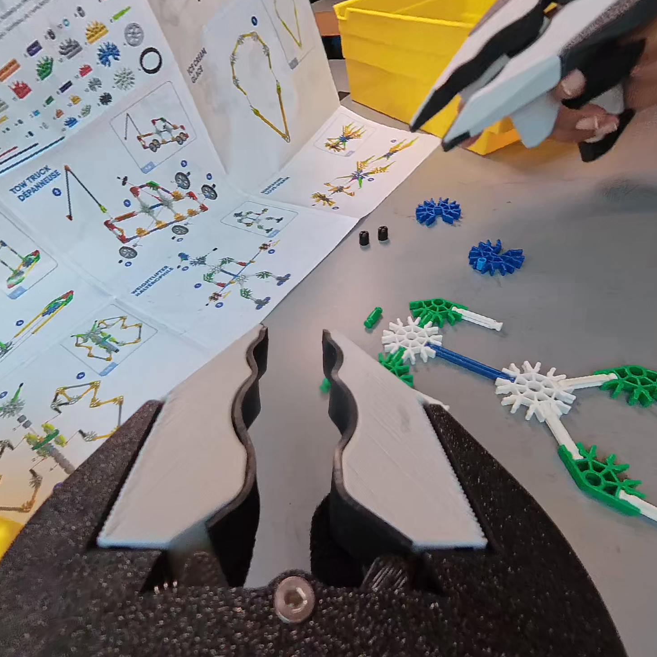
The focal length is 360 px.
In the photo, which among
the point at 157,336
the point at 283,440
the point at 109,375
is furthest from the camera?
the point at 157,336

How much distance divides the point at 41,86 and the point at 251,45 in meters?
0.20

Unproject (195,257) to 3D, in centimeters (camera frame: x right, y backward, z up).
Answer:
(-13.0, -35.1, 6.7)

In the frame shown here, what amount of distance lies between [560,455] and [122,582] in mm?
204

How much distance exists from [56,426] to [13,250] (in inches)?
7.09

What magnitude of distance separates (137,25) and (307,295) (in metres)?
0.24

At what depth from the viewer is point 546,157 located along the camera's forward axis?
1.295ft

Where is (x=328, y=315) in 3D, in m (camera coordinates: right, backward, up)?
(-0.001, -0.278, 0.008)

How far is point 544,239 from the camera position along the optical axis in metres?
0.31

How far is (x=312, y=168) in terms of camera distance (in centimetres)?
44.7

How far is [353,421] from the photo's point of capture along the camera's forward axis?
0.09 meters

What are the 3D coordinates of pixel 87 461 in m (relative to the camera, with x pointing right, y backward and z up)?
(-0.053, -0.073, -0.029)

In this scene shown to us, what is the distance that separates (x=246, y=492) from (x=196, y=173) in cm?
40.0

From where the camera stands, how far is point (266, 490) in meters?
0.19

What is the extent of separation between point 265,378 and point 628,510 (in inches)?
7.83

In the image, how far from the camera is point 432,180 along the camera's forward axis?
39.4cm

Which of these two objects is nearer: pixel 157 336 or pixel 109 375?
pixel 109 375

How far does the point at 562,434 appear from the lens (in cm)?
19.0

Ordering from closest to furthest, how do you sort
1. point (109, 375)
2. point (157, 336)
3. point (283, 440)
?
1. point (283, 440)
2. point (109, 375)
3. point (157, 336)

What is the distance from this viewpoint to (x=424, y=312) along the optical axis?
0.853 feet

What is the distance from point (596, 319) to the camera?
0.813ft

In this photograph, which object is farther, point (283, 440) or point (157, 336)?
point (157, 336)
